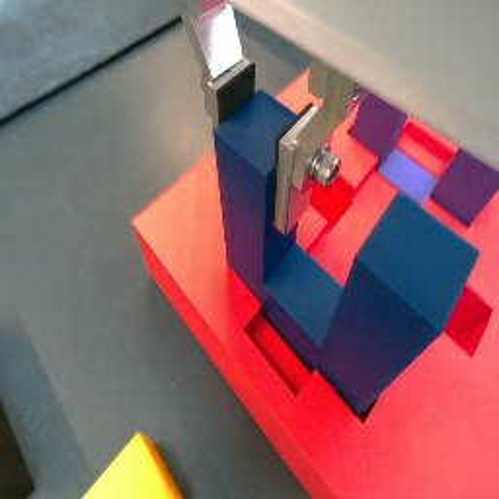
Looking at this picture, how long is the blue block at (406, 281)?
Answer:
Around 0.085 meters, longest side.
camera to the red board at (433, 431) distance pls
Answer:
The red board at (433, 431) sits about 0.156 meters away.
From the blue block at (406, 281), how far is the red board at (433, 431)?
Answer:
approx 0.092 meters
